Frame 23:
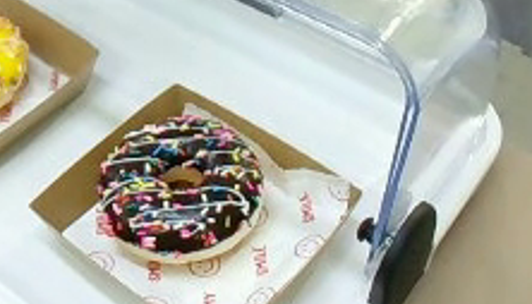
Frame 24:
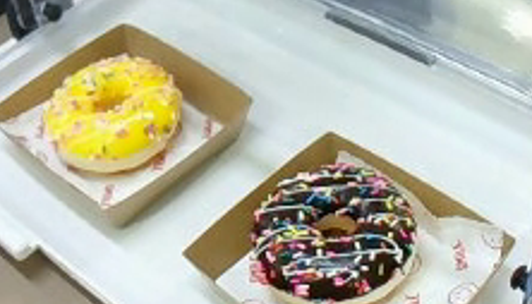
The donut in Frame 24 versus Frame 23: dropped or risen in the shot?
dropped

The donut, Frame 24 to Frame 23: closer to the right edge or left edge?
left edge

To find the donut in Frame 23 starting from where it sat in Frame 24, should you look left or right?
left

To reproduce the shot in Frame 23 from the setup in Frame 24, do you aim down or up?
down

